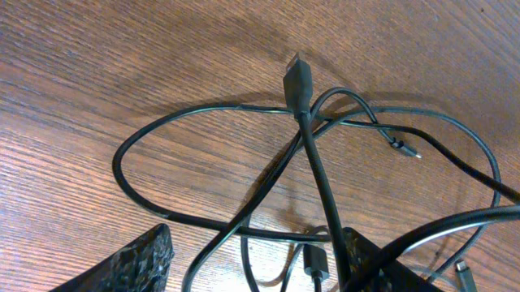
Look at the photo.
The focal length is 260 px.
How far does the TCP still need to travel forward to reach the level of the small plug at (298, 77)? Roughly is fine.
About 6 centimeters along the axis.
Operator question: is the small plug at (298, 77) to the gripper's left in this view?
no
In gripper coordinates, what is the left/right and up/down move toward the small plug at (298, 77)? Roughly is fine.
Go 2 centimeters right and 5 centimeters up.
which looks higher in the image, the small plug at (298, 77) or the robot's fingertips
The small plug at (298, 77) is higher in the image.
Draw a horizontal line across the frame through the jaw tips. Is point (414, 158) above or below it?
In the frame, point (414, 158) is above the jaw tips.
